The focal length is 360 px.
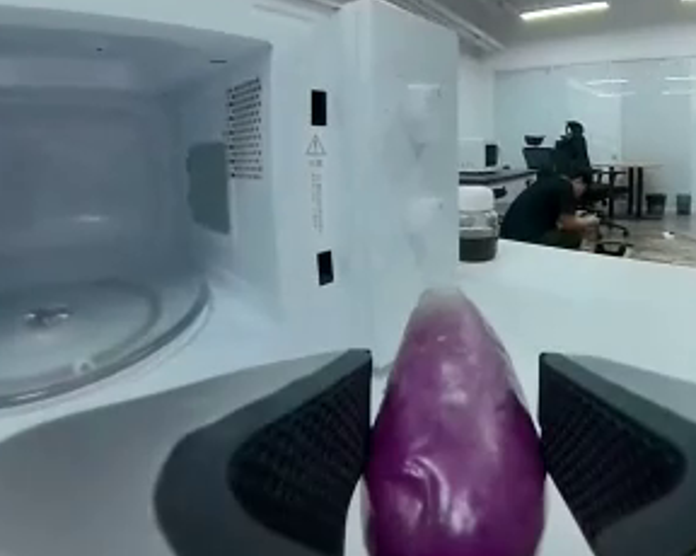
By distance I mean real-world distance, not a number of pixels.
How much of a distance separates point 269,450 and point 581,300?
1.233ft

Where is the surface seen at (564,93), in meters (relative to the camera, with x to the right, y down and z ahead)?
(3.022, -2.592, 4.110)

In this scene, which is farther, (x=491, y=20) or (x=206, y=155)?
(x=491, y=20)

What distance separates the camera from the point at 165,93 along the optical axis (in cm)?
35.1

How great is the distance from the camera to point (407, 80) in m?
0.212

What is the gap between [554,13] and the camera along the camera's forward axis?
11.789 ft

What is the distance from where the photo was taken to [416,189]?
0.242 meters

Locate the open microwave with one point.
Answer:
[1,177]

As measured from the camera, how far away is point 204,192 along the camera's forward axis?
1.052ft

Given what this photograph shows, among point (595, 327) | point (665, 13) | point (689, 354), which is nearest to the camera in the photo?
point (689, 354)

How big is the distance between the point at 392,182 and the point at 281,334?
0.123 metres

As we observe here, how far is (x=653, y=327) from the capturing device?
26.1cm

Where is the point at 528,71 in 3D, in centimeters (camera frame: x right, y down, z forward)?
(258.5, -304.5, 436.1)

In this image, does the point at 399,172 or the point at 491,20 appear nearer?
the point at 399,172

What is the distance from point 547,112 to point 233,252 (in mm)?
5539

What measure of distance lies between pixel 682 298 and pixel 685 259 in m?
3.014

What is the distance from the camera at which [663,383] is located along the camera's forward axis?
62mm

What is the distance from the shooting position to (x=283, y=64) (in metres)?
0.194
